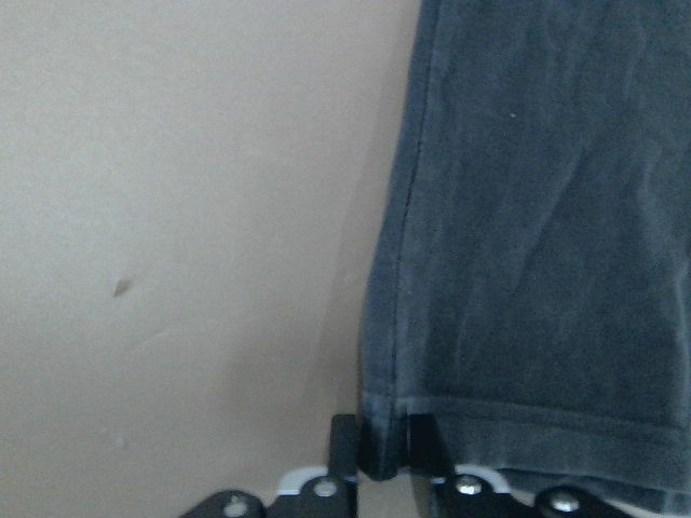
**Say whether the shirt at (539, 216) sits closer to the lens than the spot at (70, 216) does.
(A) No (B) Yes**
A

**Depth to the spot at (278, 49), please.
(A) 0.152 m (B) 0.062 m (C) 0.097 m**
A

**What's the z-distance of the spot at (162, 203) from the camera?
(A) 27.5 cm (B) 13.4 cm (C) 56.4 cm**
B

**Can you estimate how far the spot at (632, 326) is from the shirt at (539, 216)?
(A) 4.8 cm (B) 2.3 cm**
A

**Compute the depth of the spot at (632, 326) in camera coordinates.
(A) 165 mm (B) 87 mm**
A

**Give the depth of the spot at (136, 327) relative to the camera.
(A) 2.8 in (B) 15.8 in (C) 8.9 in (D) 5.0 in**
D

